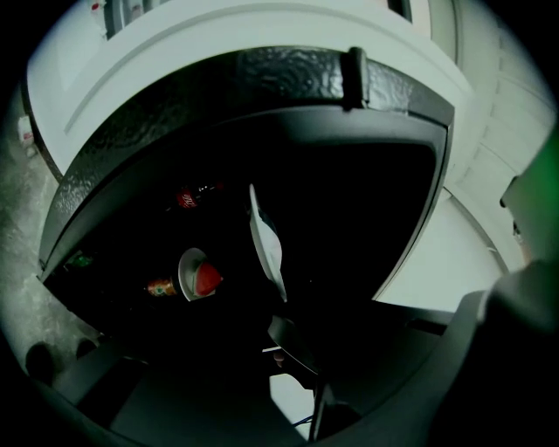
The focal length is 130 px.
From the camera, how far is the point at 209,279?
0.259 m

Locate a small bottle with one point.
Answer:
(162, 286)

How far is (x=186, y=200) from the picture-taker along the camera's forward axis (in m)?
0.203

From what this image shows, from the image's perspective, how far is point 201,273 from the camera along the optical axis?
0.863ft

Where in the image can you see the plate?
(266,244)

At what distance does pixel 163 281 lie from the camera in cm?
27.1

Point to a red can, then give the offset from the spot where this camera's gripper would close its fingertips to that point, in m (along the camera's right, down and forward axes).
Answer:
(186, 199), offset (-0.175, -0.092, 0.092)

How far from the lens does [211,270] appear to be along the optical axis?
0.277 m

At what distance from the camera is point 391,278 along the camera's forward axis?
140mm
